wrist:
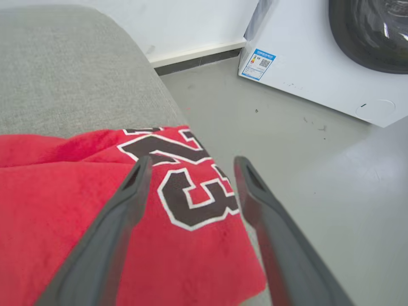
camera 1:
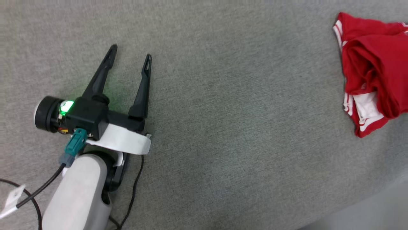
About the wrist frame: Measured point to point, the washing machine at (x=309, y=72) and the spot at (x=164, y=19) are 0.541 m apart.
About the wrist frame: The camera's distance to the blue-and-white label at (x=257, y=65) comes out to 0.782 m.
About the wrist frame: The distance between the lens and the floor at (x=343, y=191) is 0.795 m.
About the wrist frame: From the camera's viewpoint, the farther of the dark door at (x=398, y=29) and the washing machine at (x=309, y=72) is the washing machine.
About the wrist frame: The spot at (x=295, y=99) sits 0.926 m from the camera.
